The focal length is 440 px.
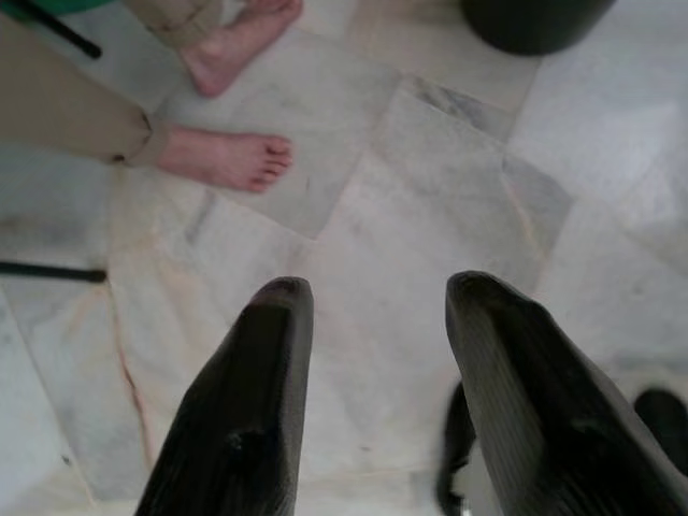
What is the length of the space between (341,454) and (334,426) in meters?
0.04

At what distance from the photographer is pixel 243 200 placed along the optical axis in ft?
2.32

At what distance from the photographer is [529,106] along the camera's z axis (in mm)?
683

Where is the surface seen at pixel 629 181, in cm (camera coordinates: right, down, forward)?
(41.5, -11.5, 65.2)

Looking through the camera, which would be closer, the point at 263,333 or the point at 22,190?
the point at 263,333

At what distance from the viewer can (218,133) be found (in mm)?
683

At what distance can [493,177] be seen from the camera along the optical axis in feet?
2.20

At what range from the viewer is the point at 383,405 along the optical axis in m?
0.64

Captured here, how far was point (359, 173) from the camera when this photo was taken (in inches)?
27.35

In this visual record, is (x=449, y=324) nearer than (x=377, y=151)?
Yes

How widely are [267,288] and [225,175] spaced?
0.64 metres

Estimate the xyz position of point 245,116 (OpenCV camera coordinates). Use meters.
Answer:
(-0.170, -0.235, 0.729)

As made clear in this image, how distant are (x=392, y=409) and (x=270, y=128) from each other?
1.567 ft

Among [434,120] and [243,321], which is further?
[434,120]

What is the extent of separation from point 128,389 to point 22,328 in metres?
0.22

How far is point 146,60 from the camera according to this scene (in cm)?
78.2

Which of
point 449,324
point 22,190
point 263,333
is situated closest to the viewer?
point 263,333

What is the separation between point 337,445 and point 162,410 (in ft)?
0.90

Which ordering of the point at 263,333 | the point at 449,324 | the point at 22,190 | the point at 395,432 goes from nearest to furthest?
the point at 263,333
the point at 449,324
the point at 395,432
the point at 22,190

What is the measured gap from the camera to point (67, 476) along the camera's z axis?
0.69m

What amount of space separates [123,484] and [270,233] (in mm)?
444

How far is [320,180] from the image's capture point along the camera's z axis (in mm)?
700

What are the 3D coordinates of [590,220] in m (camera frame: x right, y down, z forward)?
(0.355, -0.056, 0.648)
